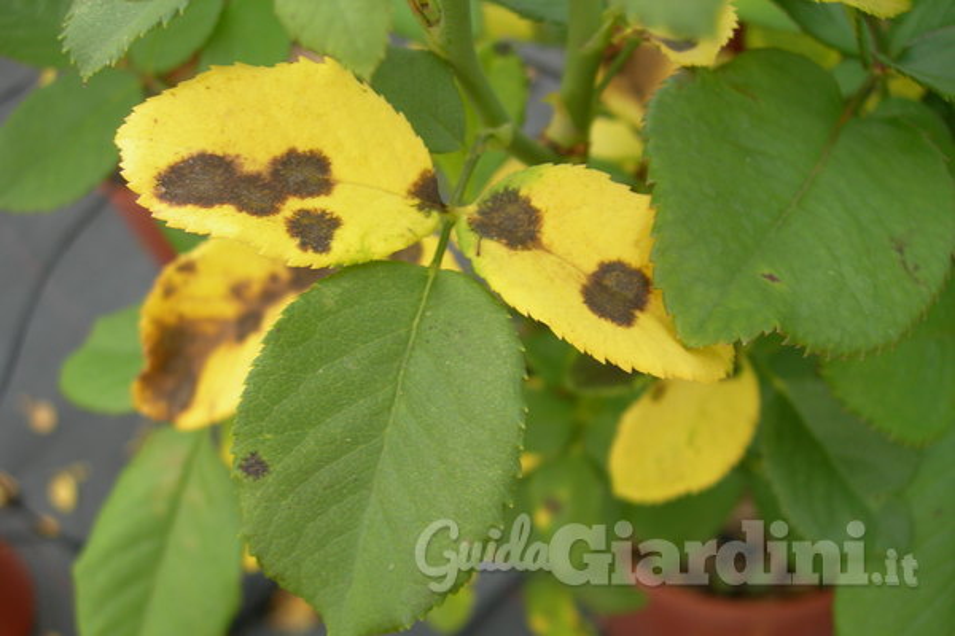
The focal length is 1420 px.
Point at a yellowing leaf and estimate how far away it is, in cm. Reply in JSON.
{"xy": [282, 164], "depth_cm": 20.5}
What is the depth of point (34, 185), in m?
0.285
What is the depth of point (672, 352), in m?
0.200
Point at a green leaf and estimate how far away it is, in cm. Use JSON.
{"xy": [831, 460], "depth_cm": 28.9}
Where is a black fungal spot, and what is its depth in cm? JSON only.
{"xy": [245, 185], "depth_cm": 20.3}
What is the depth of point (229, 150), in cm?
20.3
